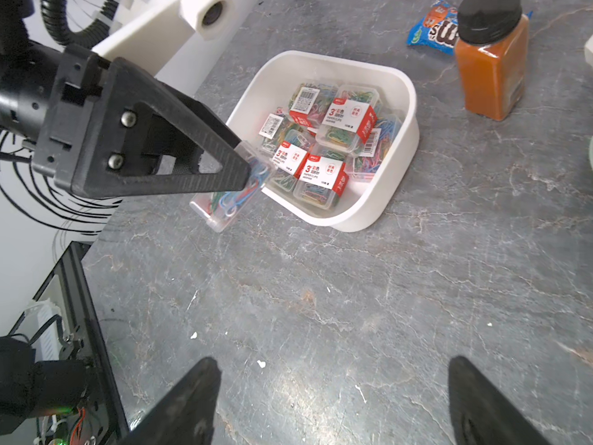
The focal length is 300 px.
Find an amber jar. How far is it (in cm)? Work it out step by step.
Pixel: (491, 47)
Endpoints: (454, 47), (526, 53)
Apparent size = sqrt((526 - 454)**2 + (53 - 47)**2) = 72 px
Physical size ~ 5.7 cm
Distance = focal length * physical size / apparent size = 300 * 5.7 / 72 = 23.8 cm
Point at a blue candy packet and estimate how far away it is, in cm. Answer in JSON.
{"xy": [434, 32], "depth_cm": 35.0}
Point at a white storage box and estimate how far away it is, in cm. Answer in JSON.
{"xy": [295, 66], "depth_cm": 40.0}
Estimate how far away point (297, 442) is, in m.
0.28
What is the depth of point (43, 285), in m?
0.63
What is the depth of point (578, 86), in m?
0.27
